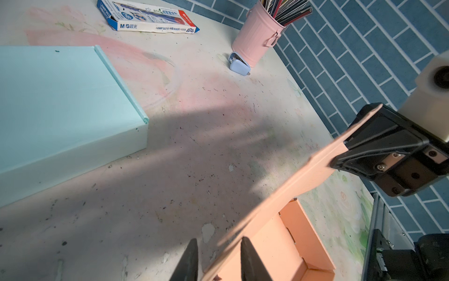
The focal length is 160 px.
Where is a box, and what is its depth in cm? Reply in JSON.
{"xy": [74, 119], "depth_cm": 13.6}
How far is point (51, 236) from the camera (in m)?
0.13
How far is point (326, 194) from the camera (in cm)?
39.7
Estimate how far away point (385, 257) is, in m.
0.37
